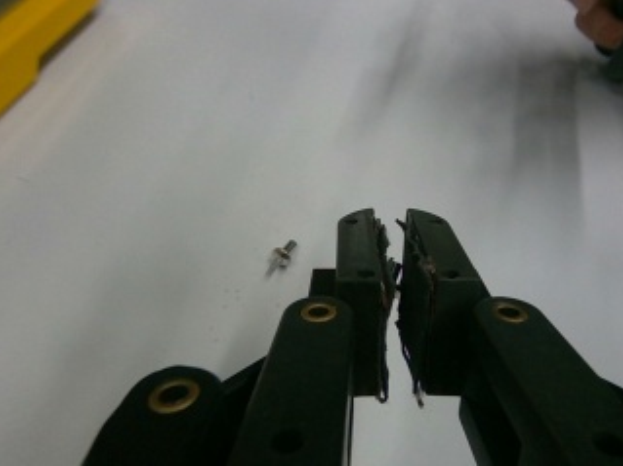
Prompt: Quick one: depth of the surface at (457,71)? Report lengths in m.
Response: 0.269 m.

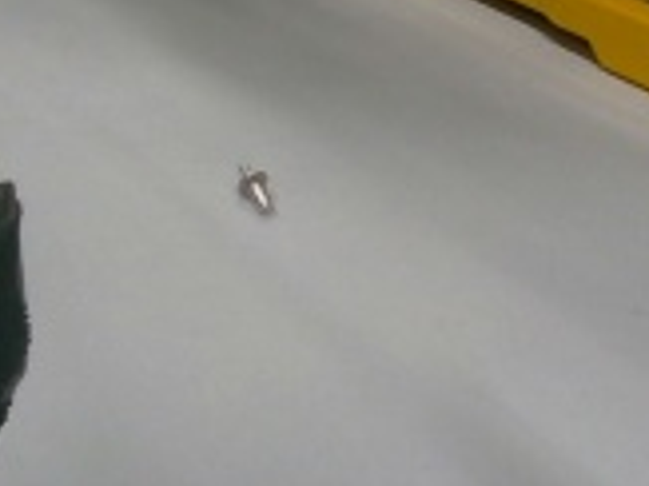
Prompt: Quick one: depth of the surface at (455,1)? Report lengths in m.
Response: 0.354 m.

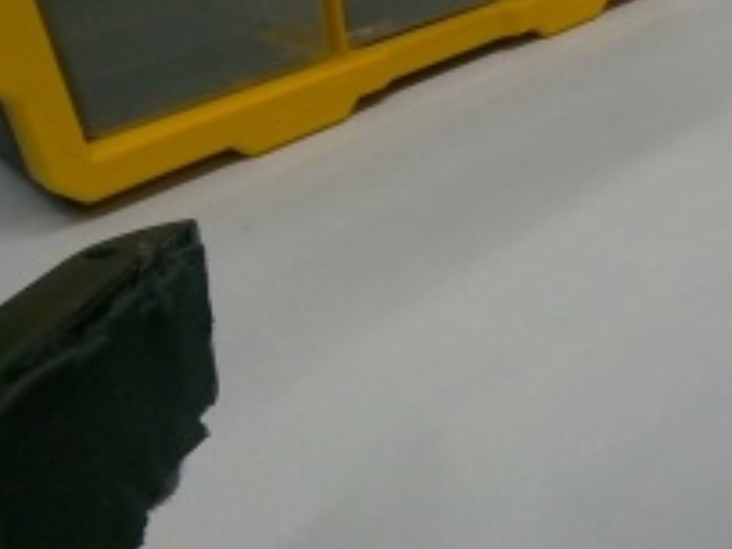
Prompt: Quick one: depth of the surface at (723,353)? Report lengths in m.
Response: 0.209 m.

